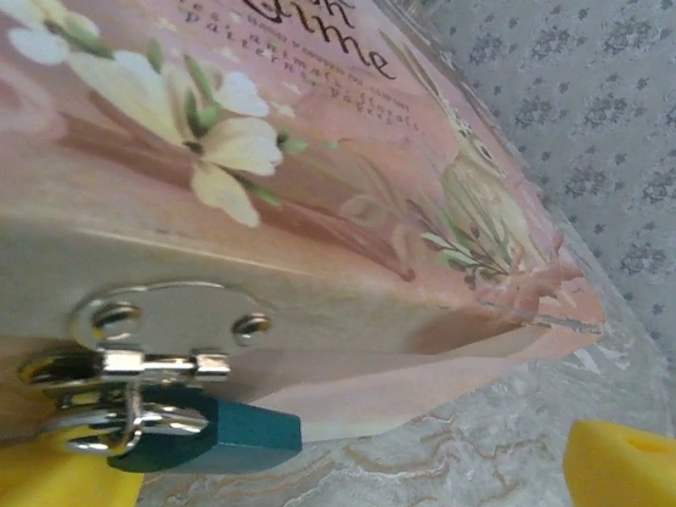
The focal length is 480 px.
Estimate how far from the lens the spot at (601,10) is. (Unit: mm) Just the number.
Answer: 578
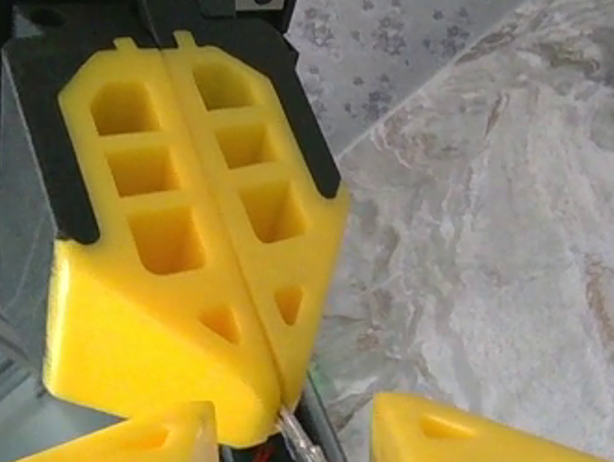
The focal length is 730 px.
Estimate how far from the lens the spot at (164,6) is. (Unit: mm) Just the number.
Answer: 125
